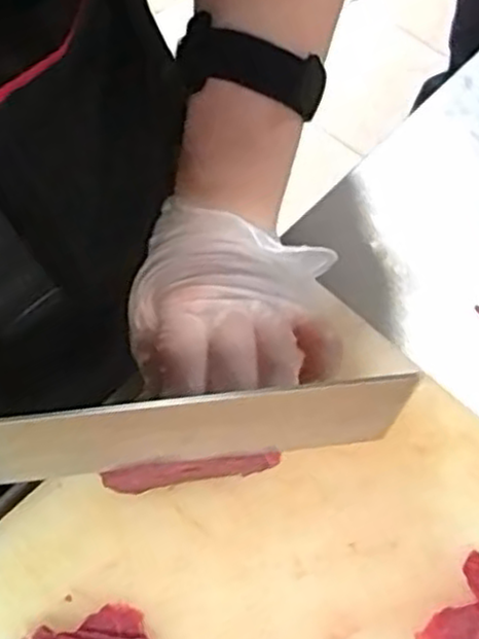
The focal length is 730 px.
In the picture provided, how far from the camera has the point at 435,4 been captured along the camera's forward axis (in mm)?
1501

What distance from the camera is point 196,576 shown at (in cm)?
31.7

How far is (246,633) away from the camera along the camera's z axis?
30.6 cm

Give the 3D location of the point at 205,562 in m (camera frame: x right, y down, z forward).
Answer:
(-0.015, 0.108, 0.319)

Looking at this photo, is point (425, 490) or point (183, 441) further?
point (425, 490)

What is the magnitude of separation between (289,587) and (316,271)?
0.492 ft

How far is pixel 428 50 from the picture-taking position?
1.487 metres

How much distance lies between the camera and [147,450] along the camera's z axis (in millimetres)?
298

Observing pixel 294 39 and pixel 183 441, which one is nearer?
pixel 183 441

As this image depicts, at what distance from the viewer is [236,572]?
0.317 meters

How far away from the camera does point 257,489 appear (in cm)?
33.1

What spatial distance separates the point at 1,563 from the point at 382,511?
0.173 m

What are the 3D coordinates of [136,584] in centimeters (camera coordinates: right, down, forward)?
(-4.5, 11.7, 31.5)

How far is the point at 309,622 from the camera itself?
12.03 inches

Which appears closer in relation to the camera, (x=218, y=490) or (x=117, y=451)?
(x=117, y=451)

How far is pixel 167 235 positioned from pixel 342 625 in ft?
0.634

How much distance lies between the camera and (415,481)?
32.8cm

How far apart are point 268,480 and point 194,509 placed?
3.6 cm

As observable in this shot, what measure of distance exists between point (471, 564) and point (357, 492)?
2.20 inches

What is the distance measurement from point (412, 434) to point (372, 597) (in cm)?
7.5

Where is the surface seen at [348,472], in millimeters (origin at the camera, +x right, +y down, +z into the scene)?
(50, 70, 332)
